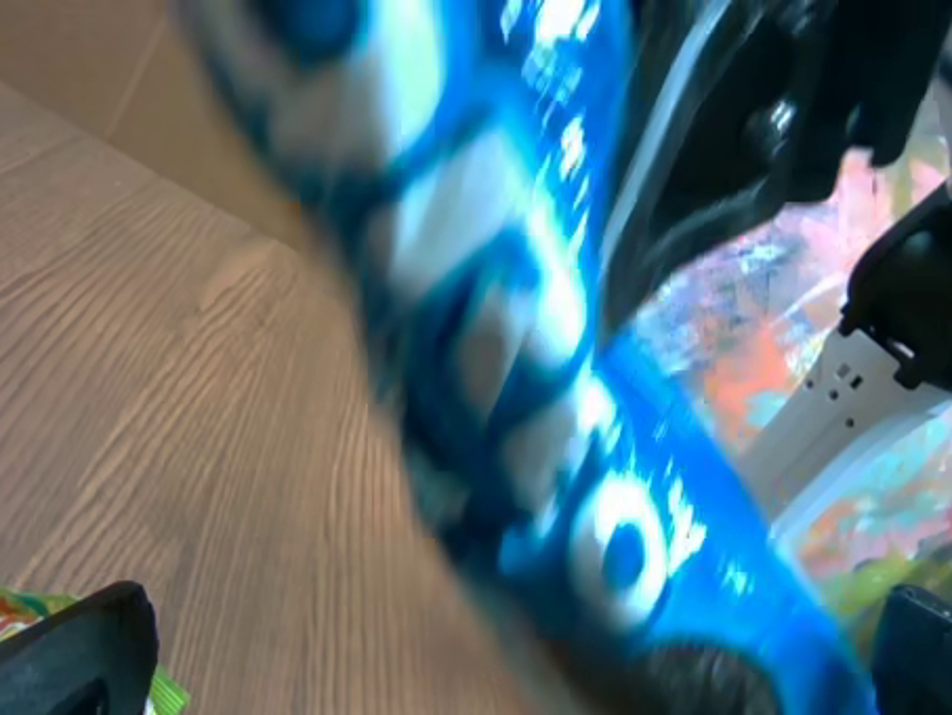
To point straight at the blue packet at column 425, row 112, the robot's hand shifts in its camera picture up.
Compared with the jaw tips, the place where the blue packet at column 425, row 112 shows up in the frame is higher.
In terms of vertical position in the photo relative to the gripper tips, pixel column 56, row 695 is further down.
